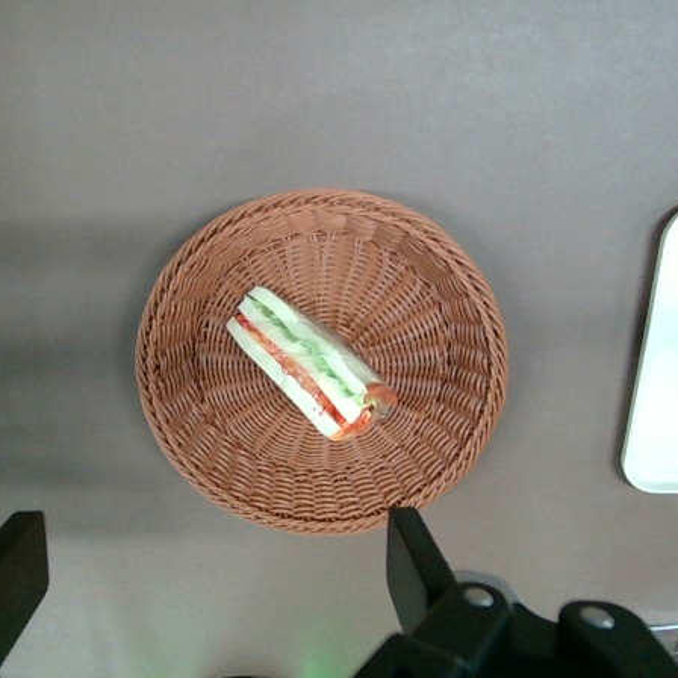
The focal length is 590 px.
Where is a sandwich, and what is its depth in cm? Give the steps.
Pixel: (312, 363)
Endpoints: (281, 389), (334, 337)
Size in the image = sqrt((334 - 281)**2 + (389 - 337)**2) = 74 px
Real size ~ 5.4 cm
Depth = focal length * real size / size in the image = 590 * 5.4 / 74 = 43.1 cm
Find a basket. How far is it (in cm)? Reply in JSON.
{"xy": [197, 451], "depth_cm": 50.5}
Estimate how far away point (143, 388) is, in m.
0.47
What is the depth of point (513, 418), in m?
0.53
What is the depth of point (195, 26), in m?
0.44
